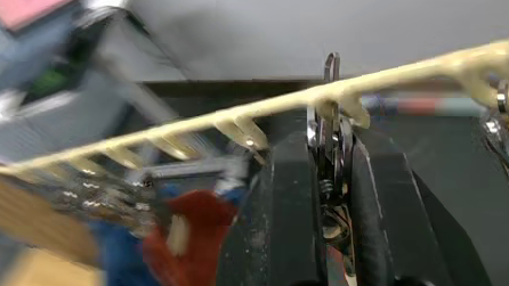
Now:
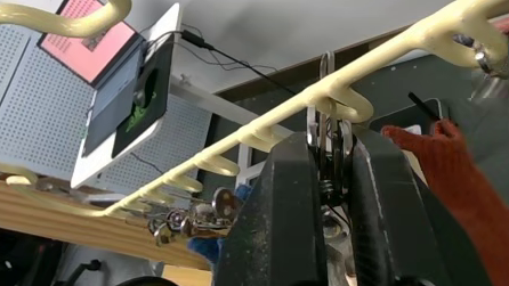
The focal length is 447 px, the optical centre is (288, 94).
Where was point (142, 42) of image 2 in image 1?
[75, 6]
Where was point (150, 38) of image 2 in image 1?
[87, 5]
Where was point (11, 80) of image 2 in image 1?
out of view
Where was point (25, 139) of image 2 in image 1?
out of view
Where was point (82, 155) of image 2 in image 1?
out of view
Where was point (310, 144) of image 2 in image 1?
on the gripper
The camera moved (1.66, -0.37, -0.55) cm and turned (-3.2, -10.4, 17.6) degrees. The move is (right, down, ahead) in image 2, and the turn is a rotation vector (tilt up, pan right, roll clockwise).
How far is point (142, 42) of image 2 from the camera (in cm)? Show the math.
Match in image 1: (75, 6)
Lens distortion: small
Without the rotation = (75, 6) rotated by (3.2, 10.4, -17.6) degrees = (146, 40)
Parallax in x = 146 - 142 = 4 px, too small to triangulate
Depth by eye: about 109.5 cm
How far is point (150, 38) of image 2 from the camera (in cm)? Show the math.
Match in image 1: (87, 5)
Lens distortion: small
Without the rotation = (87, 5) rotated by (3.2, 10.4, -17.6) degrees = (156, 35)
Parallax in x = 156 - 150 = 6 px, too small to triangulate
Depth by eye: about 108.2 cm
